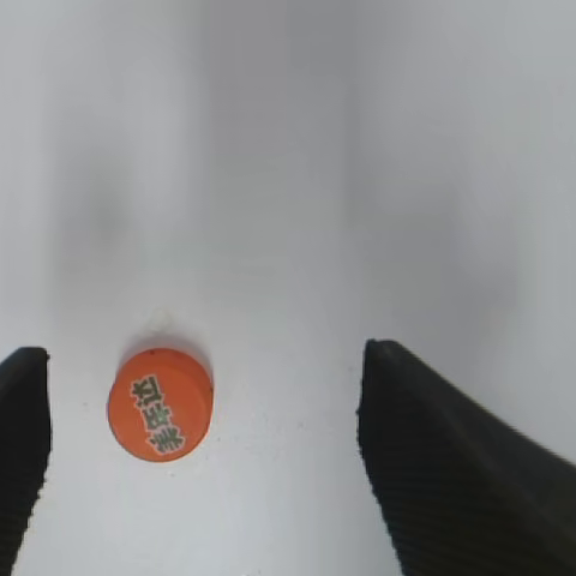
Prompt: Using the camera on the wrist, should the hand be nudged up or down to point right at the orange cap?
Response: down

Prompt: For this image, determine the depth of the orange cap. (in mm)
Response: 152

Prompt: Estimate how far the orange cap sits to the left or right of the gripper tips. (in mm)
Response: left 12

